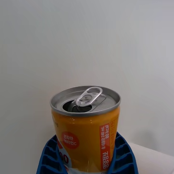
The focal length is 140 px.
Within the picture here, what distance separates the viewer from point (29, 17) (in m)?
0.150

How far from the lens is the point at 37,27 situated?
15.3 cm

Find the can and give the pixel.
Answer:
[85, 128]

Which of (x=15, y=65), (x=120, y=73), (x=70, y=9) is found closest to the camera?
(x=15, y=65)

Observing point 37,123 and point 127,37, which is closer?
point 37,123

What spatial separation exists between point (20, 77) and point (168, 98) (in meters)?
0.241

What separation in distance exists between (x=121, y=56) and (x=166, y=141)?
0.175m

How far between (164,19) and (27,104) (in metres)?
0.256

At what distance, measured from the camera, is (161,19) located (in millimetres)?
242

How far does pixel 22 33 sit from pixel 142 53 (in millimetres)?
171

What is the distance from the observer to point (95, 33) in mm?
185

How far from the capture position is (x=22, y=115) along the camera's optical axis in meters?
0.147

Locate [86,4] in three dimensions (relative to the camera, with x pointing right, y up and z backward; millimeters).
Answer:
(-1, 103, -179)

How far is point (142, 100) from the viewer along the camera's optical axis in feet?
0.733

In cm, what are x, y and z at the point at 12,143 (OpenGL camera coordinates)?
(-7.6, -5.8, -14.2)

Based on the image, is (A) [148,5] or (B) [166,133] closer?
(A) [148,5]

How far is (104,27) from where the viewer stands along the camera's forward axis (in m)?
0.191

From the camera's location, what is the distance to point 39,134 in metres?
0.154
